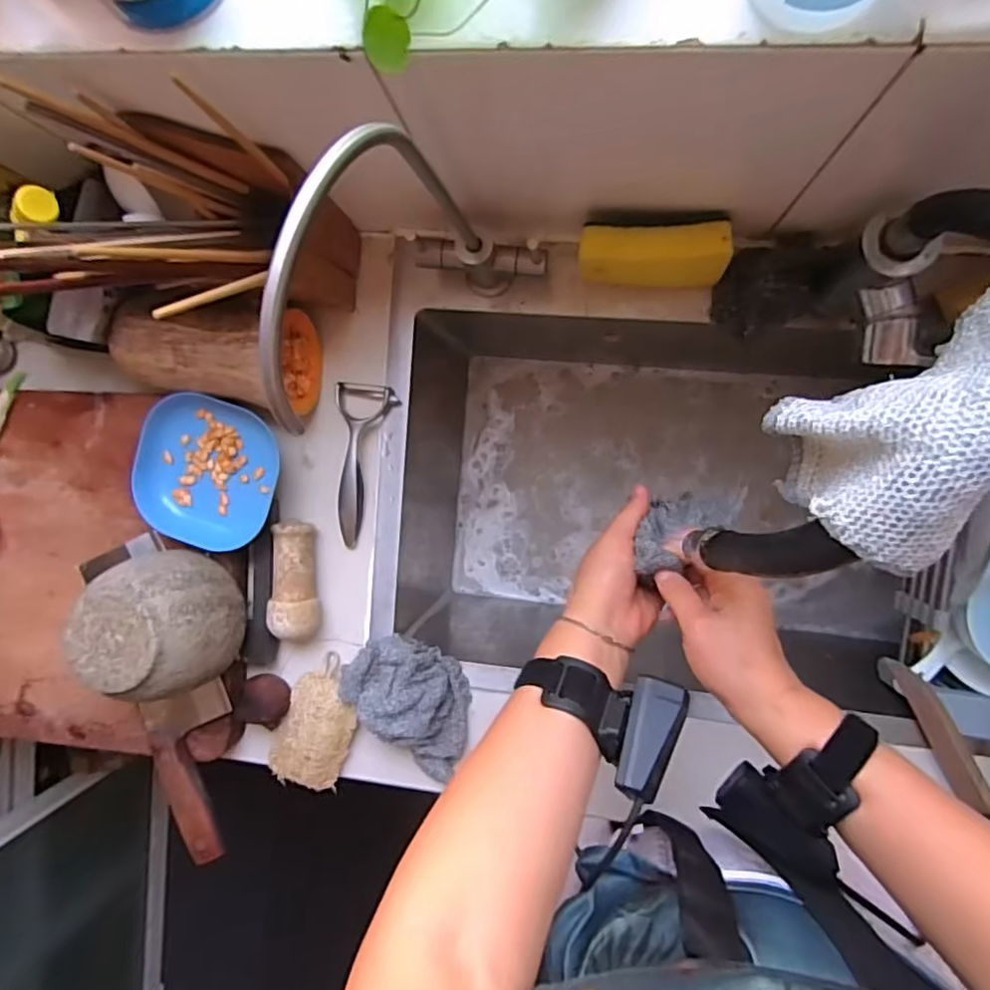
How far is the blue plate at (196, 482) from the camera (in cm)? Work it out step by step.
Endpoints: (205, 395), (205, 552)
True size ≈ 14.1 cm
Size in pixels = 552 − 395 = 157 px
Focal length ≈ 620 px
Depth = focal length × true size ÷ size in pixels = 620 × 14.1 ÷ 157 = 55.7 cm
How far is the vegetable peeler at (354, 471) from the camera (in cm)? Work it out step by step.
Endpoints: (354, 383), (354, 549)
True size ≈ 15.1 cm
Size in pixels = 549 − 383 = 166 px
Depth = focal length × true size ÷ size in pixels = 620 × 15.1 ÷ 166 = 56.4 cm
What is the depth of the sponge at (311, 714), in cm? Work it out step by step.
Endpoints: (336, 653), (284, 782)
True size ≈ 13.3 cm
Size in pixels = √((336 − 284)² + (782 − 653)²) = 139 px
Depth = focal length × true size ÷ size in pixels = 620 × 13.3 ÷ 139 = 59.3 cm
